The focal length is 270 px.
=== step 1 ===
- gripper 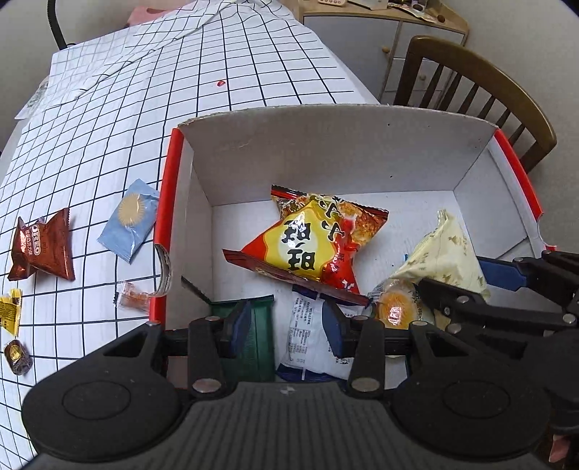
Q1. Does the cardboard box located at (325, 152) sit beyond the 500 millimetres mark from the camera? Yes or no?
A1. No

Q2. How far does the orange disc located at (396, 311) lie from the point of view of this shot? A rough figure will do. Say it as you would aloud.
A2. One hundred eighty-nine millimetres

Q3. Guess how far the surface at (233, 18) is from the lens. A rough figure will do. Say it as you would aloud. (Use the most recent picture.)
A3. Four hundred seventy-six millimetres

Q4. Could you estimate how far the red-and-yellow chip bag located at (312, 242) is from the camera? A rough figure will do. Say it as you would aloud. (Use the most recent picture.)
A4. One hundred eighty-one millimetres

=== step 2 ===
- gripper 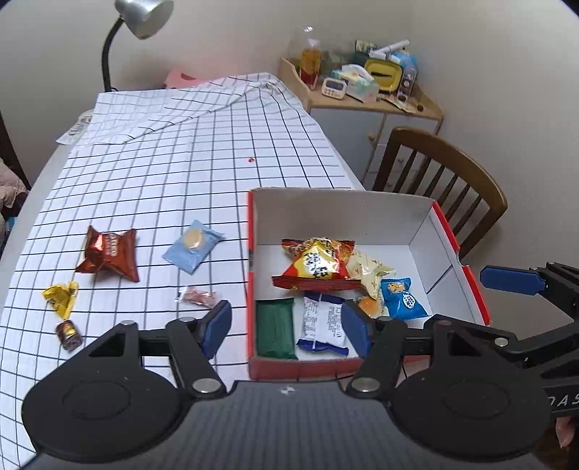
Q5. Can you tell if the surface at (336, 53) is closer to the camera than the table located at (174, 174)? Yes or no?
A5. No

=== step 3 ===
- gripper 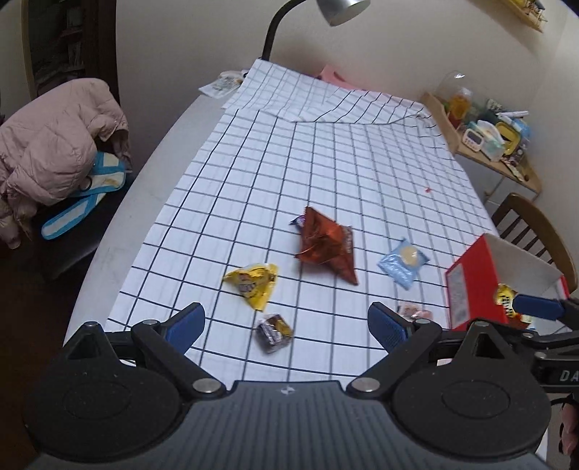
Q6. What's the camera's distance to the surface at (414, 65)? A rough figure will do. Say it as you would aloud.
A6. Eight hundred three millimetres

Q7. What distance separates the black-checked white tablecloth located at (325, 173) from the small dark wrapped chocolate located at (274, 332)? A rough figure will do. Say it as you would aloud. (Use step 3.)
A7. Three hundred thirty-eight millimetres

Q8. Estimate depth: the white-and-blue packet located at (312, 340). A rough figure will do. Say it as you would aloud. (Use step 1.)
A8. One hundred ninety-six millimetres

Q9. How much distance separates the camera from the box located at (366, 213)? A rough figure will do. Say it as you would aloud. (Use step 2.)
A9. Three hundred eighty-seven millimetres

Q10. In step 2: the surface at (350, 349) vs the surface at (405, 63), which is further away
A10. The surface at (405, 63)

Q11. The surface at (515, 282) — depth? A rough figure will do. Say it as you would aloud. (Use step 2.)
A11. One hundred fifty-three millimetres

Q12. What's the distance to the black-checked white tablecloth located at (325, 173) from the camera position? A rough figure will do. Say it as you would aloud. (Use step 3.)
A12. Five hundred nine millimetres

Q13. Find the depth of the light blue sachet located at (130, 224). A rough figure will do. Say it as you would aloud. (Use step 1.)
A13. Two hundred forty-six millimetres

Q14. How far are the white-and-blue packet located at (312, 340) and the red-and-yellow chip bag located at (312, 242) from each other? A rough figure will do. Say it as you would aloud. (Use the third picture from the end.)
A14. Seventy-six millimetres

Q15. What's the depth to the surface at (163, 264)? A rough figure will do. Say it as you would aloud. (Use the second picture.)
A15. Three hundred seventy-nine millimetres

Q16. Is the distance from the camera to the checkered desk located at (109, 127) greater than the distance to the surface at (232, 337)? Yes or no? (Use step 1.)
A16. Yes

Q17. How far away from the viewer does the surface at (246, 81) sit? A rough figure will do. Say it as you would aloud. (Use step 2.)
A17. Seven hundred ninety millimetres

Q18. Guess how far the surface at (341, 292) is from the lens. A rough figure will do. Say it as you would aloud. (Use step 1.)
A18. One hundred seventy-eight millimetres

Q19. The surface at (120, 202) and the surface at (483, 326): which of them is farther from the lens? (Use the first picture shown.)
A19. The surface at (120, 202)

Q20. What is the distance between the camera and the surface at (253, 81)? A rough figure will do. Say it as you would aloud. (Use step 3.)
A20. Seven hundred millimetres

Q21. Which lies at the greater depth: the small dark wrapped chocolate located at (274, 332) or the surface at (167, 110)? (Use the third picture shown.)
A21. The surface at (167, 110)

